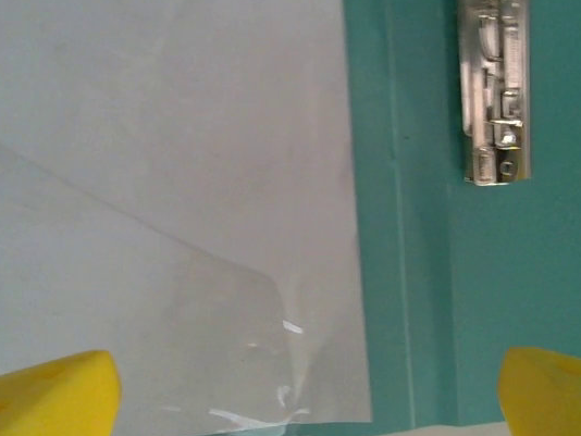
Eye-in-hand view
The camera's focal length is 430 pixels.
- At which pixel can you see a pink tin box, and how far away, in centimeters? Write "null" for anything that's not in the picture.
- null
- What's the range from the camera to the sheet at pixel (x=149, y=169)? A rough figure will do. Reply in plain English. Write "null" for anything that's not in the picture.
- I'd say 16 centimeters.
